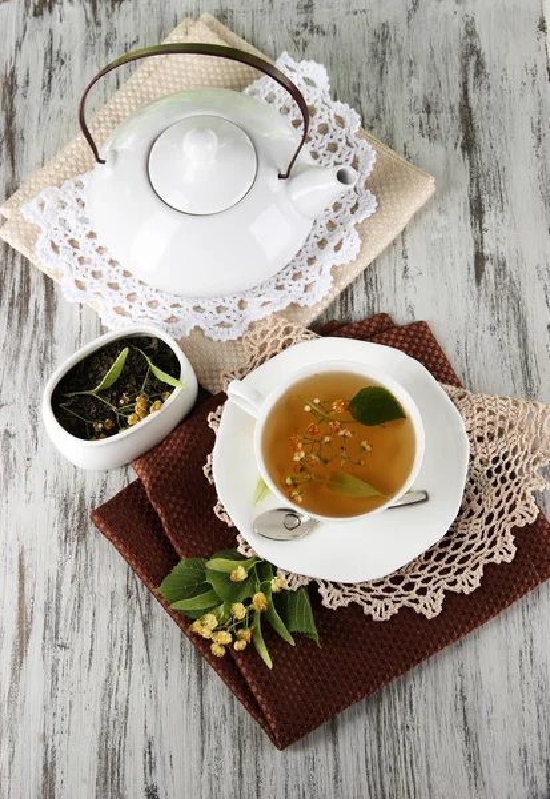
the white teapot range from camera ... 73.0 centimeters
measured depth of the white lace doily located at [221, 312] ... 83.4 centimeters
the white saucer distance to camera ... 75.9 centimeters
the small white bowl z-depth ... 78.2 centimeters
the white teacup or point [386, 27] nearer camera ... The white teacup
